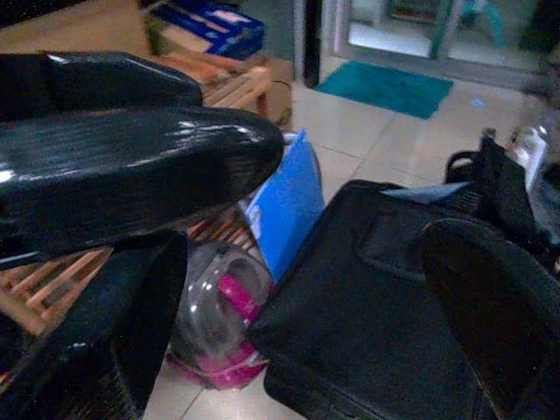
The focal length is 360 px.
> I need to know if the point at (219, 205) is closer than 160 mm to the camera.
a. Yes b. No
a.
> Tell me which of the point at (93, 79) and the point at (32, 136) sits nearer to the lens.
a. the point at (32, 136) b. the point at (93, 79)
a.
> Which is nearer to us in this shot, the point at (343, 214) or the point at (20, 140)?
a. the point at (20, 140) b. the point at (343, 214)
a.
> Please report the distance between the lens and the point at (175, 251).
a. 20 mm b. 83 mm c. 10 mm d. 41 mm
b.
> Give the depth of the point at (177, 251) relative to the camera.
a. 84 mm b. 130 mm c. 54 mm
a.
